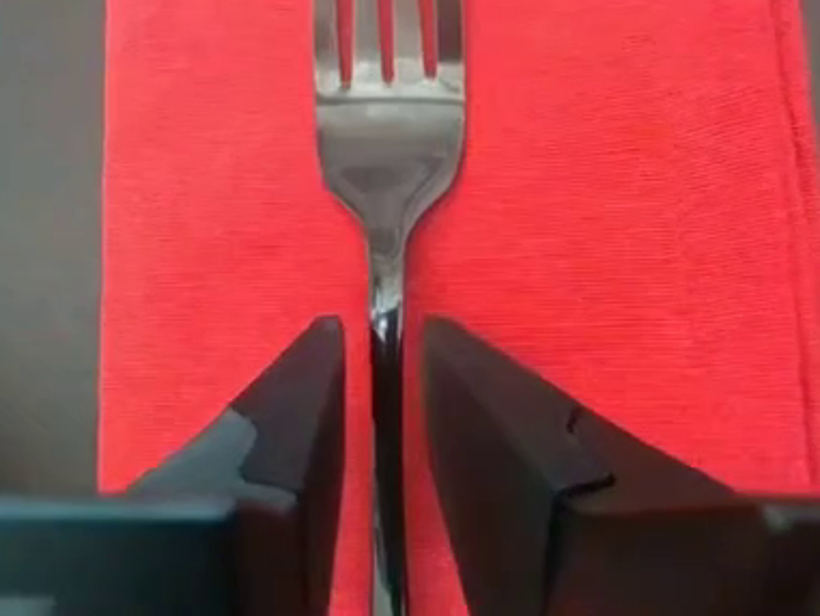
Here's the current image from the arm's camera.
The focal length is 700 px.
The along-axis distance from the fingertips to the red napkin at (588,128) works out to one centimetre.
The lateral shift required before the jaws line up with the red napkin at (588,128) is three centimetres to the right.
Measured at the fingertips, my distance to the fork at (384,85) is four centimetres.
